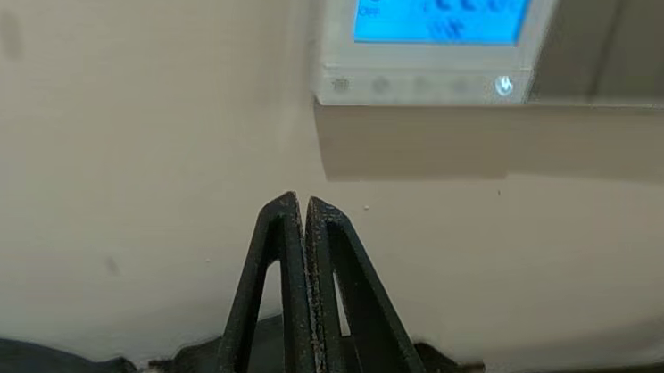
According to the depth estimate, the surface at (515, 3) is 229 millimetres from the camera.
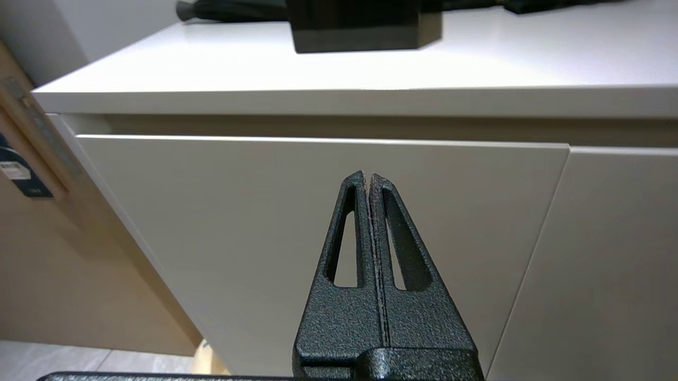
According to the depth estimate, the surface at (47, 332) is 1448 millimetres from the camera.
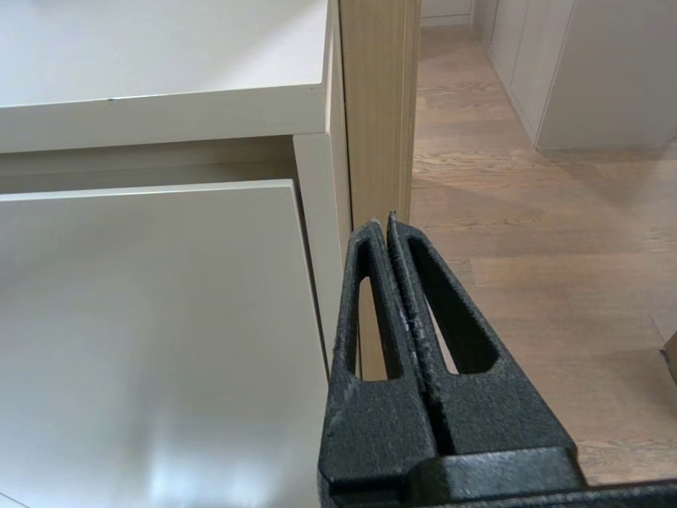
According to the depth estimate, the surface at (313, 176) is 188 millimetres from the camera.
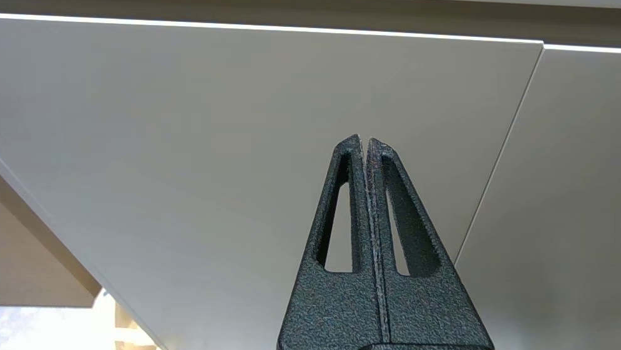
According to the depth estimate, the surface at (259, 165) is 409 millimetres from the camera.
